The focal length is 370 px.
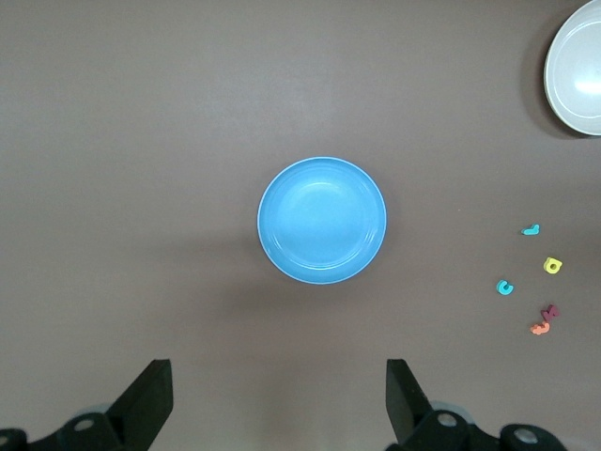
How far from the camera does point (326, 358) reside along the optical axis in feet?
2.05

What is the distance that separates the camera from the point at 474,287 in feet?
2.02

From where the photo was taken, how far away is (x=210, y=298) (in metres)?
0.59

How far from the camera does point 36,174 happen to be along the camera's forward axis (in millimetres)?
541

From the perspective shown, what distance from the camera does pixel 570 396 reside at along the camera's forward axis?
669 mm

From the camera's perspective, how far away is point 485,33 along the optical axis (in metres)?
0.54

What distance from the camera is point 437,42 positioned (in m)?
0.54

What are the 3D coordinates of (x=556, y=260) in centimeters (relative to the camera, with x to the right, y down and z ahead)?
(42.9, 5.3, 61.2)

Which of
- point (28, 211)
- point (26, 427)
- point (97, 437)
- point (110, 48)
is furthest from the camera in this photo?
point (26, 427)

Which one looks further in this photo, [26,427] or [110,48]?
[26,427]

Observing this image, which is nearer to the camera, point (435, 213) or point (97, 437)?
point (97, 437)

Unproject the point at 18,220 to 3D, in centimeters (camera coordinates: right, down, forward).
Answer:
(-43.7, -1.4, 55.2)

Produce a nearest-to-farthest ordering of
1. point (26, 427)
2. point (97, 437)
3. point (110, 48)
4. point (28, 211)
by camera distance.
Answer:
point (97, 437) < point (110, 48) < point (28, 211) < point (26, 427)

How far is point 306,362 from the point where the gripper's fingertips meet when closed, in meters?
0.49

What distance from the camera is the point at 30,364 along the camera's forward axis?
596 millimetres

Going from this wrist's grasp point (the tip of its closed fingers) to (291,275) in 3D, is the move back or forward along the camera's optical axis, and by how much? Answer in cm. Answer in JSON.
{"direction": "forward", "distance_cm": 40.6}

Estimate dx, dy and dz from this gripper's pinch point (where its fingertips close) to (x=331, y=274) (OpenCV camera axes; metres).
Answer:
(0.056, 0.010, 0.415)

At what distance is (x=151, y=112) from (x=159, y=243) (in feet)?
0.65

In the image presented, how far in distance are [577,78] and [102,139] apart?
72.6 centimetres

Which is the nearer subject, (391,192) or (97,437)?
(97,437)

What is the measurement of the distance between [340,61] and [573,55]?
1.164 feet

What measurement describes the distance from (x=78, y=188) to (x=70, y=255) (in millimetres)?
107

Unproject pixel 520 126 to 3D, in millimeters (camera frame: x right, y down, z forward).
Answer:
(344, -163, 571)

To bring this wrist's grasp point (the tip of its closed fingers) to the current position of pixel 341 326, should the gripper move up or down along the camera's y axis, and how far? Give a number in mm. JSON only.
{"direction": "down", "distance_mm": 102}

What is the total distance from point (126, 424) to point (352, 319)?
0.53m

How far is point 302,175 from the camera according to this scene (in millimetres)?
556

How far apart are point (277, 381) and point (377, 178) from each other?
0.38 meters
